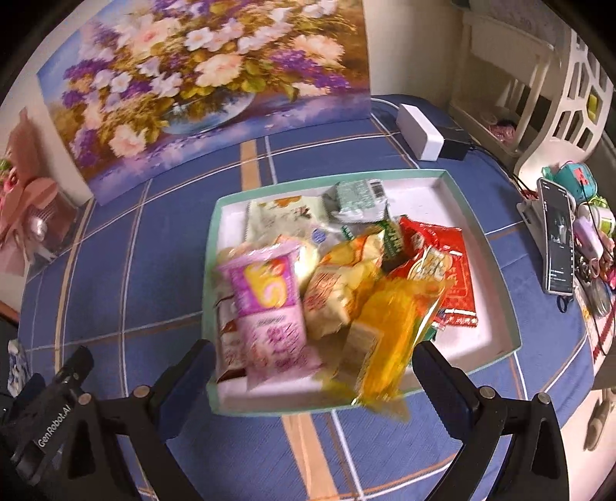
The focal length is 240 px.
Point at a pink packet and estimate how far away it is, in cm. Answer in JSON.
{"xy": [270, 305], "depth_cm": 15.7}
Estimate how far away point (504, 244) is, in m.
0.233
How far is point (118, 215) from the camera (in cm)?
32.8
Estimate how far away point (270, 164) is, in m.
0.323
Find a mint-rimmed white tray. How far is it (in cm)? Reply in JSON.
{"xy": [477, 247], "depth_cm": 22.1}
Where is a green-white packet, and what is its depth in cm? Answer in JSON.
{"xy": [358, 197], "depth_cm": 22.8}
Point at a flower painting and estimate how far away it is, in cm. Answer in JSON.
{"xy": [208, 85], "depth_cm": 26.1}
